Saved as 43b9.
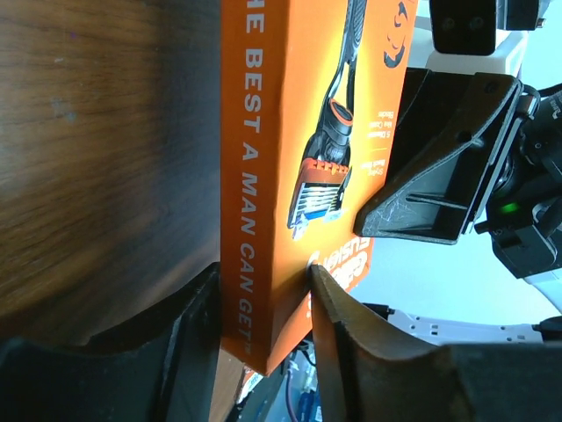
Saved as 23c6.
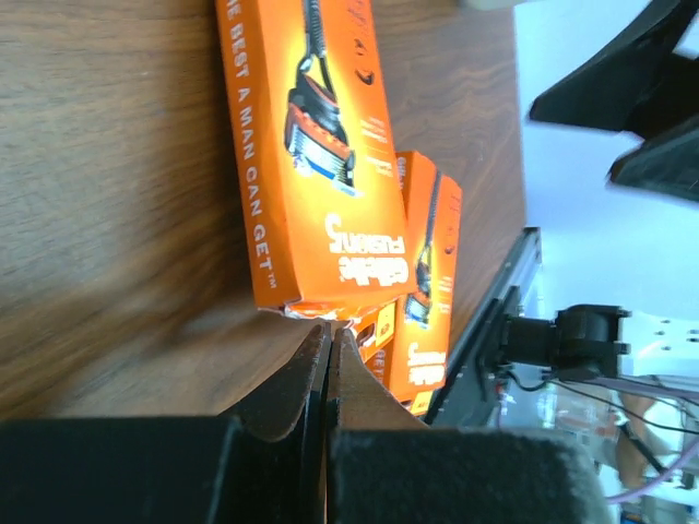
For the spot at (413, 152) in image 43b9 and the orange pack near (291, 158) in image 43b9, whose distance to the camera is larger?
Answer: The spot at (413, 152) in image 43b9.
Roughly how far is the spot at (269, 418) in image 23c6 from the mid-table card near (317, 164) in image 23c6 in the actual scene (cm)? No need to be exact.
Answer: Approximately 12 cm.
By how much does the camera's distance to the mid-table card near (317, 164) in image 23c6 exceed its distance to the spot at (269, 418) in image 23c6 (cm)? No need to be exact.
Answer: Approximately 10 cm.
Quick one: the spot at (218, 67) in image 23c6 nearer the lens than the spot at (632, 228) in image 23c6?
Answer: Yes.
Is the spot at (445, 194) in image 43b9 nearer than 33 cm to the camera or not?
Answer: Yes.
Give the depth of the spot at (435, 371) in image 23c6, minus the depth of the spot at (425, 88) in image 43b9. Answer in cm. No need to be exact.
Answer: 14 cm.
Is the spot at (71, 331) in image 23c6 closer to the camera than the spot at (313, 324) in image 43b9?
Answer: No.
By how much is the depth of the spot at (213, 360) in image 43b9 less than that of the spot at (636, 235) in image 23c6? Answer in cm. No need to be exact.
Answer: 60 cm.
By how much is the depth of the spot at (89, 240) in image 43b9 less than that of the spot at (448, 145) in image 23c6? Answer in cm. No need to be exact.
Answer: 31 cm.
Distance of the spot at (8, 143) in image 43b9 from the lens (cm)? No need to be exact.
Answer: Approximately 8 cm.
